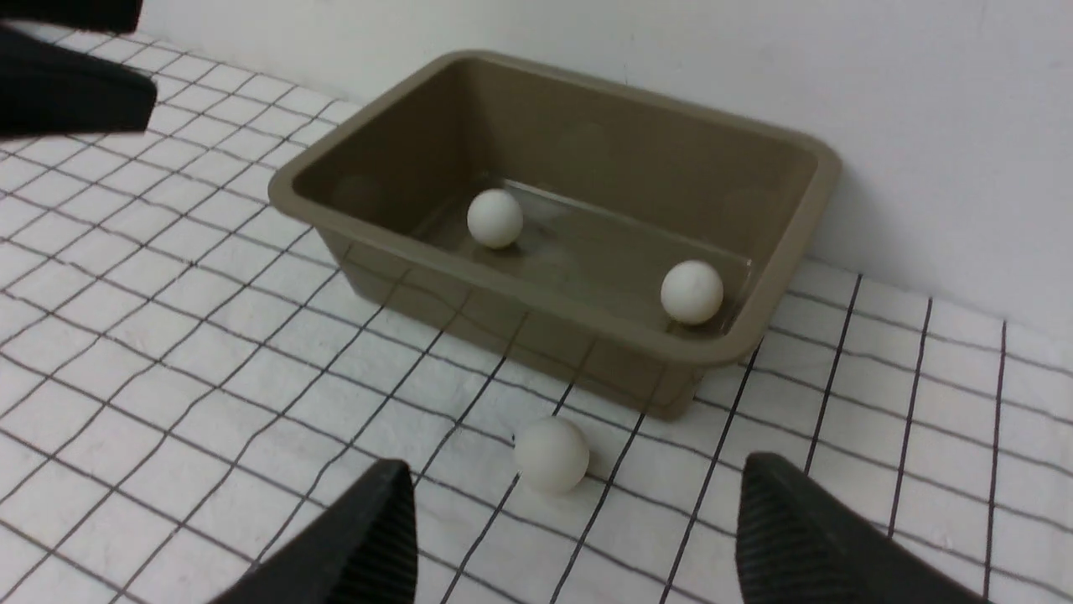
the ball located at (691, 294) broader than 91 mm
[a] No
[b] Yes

a

